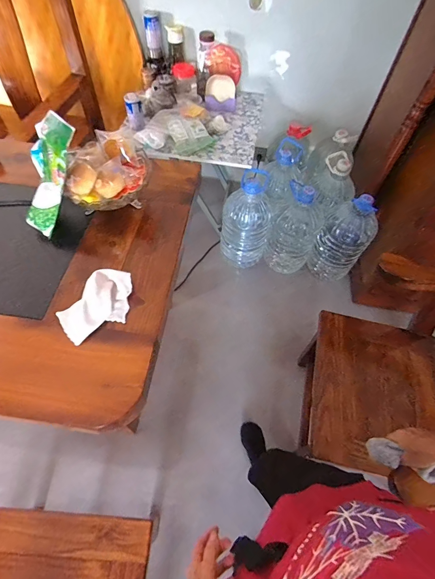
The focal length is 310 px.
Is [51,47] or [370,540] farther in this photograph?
[51,47]

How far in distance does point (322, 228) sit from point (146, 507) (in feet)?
4.237

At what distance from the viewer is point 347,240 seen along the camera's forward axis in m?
1.365

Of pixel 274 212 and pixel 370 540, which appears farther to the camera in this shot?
pixel 274 212

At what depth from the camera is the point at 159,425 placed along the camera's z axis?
48.62 inches

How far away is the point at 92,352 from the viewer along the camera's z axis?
614 mm

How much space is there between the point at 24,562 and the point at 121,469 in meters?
0.472

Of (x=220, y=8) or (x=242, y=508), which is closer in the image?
(x=242, y=508)

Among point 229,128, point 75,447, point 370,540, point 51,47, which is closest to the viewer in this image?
point 370,540

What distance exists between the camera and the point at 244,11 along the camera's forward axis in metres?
1.272

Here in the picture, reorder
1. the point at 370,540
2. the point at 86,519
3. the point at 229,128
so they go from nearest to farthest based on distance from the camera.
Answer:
the point at 370,540
the point at 86,519
the point at 229,128

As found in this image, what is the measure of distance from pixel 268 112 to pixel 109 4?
79.6cm

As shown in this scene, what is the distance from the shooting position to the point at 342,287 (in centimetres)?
155.4

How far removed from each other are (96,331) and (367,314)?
54.72 inches

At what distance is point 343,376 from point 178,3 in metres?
1.678

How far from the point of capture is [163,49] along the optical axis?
4.449ft

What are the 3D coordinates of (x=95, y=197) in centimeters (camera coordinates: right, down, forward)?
(-29.2, -22.1, 74.3)

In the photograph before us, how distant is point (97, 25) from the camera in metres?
1.348

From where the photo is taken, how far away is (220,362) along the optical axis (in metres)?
1.599

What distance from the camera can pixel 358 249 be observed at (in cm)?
140.5

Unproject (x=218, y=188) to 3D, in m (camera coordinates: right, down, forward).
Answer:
(0.003, -0.581, 1.792)

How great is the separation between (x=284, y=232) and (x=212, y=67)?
0.806m

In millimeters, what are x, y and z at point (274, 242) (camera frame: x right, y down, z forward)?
(263, -217, 1440)
